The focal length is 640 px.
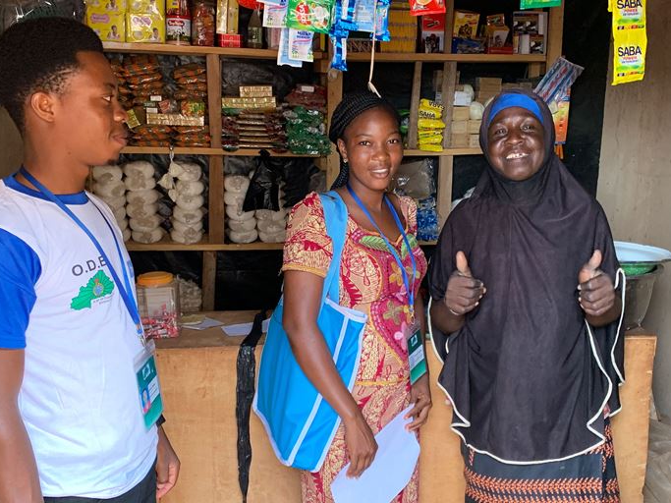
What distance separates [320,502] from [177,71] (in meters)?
2.56

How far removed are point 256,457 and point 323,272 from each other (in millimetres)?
857

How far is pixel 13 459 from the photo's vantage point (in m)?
1.02

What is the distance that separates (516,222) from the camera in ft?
5.45

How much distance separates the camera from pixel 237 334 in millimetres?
2136

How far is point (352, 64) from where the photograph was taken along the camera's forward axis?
3677mm

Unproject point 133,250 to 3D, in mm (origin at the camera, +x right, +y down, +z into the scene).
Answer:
(-1146, -8, 3646)

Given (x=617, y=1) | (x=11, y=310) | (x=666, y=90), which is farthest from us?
(x=666, y=90)

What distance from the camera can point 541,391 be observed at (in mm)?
1656

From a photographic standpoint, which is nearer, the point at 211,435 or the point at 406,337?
the point at 406,337

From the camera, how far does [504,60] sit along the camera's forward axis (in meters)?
3.55

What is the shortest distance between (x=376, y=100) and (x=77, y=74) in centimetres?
77

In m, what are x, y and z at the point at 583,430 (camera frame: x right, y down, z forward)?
(0.66, 0.47, 1.69)

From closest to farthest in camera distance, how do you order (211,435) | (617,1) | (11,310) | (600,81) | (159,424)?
(11,310) < (159,424) < (617,1) < (211,435) < (600,81)

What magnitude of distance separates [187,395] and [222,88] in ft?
6.85

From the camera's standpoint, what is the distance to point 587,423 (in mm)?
1679

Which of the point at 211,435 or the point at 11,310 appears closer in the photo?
the point at 11,310

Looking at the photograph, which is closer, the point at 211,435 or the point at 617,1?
the point at 617,1

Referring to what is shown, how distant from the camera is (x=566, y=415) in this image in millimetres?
1671

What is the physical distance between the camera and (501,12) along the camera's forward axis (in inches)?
147

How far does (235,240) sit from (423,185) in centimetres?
115

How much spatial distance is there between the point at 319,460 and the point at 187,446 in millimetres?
650

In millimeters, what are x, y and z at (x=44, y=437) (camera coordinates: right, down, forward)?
(-497, 318, 1103)
